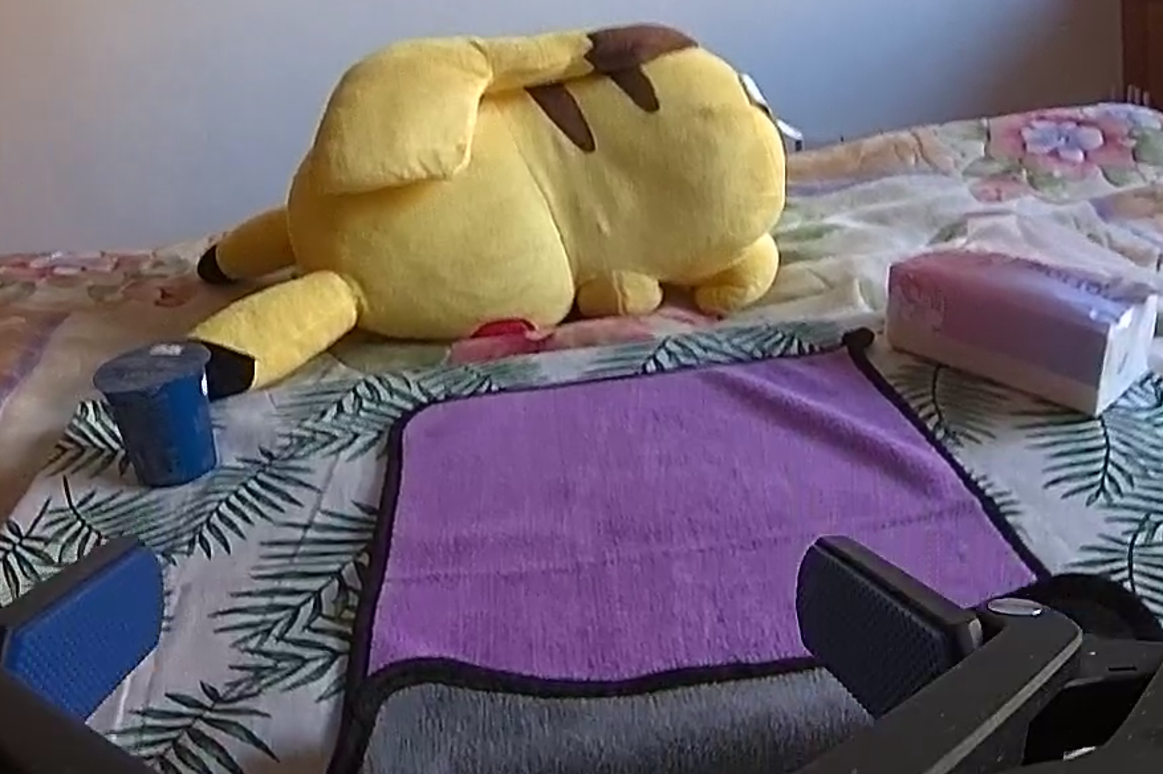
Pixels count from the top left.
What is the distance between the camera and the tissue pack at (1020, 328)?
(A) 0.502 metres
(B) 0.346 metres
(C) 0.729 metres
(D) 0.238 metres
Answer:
(A) 0.502 metres
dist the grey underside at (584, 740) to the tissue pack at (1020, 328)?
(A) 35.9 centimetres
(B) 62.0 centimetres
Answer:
(A) 35.9 centimetres
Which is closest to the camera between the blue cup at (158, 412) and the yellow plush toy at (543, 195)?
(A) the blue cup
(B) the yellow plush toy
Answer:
(A) the blue cup
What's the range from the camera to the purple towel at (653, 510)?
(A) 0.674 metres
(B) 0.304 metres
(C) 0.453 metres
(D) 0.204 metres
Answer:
(C) 0.453 metres
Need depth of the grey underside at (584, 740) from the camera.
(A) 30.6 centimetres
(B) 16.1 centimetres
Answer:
(A) 30.6 centimetres
